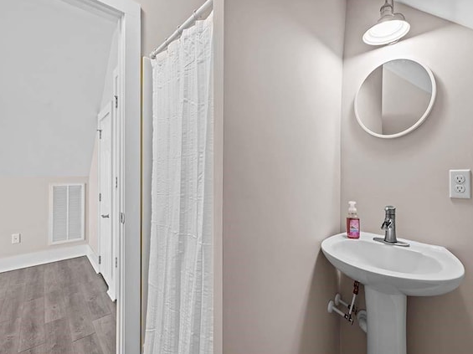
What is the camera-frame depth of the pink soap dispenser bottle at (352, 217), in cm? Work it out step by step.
Edge pixels: (353, 200), (353, 238)
True size across the view ≈ 21.2 cm
Apparent size = 238 - 200 = 38 px
Focal length ≈ 240 px
Distance = focal length * true size / apparent size = 240 * 21.2 / 38 = 133.9 cm
